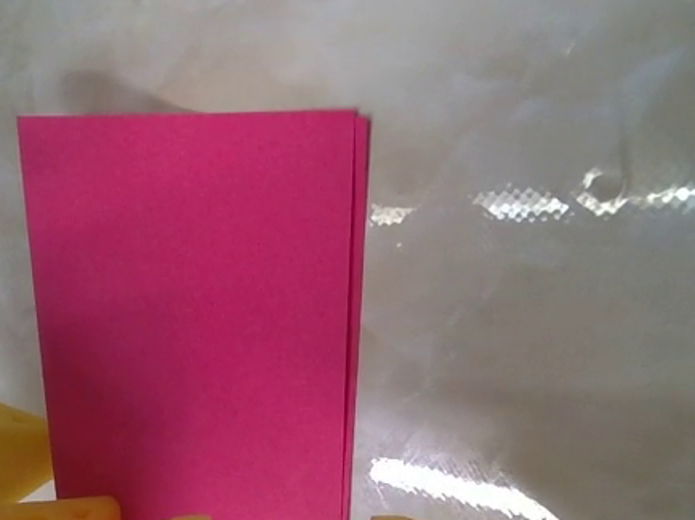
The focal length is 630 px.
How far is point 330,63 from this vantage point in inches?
4.38

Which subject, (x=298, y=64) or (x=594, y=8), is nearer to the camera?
(x=594, y=8)

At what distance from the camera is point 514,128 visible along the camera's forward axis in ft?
0.312

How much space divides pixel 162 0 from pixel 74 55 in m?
0.035

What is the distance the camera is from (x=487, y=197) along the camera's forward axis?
0.323 ft

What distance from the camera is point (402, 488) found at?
11.4cm

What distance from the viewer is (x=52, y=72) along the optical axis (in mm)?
158

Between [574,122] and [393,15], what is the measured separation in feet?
0.111

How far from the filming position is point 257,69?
0.396 feet

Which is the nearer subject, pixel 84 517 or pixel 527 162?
pixel 527 162

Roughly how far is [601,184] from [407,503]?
0.064 meters

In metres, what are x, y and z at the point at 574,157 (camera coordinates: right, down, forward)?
(0.031, -0.014, 0.091)

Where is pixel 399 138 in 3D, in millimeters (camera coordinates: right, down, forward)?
(8, -20, 106)

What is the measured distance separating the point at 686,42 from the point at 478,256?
0.124ft

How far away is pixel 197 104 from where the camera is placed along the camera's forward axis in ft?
0.429

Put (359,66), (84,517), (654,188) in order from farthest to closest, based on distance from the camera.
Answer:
1. (84,517)
2. (359,66)
3. (654,188)

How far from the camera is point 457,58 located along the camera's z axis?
99 millimetres

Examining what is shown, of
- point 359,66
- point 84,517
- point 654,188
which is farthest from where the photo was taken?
point 84,517

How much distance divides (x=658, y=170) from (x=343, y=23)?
5.5cm

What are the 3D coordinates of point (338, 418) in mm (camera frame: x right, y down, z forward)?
(-2, 30, 118)

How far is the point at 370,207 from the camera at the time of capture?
0.110 m

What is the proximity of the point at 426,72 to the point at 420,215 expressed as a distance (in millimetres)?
22

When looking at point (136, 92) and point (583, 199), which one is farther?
point (136, 92)
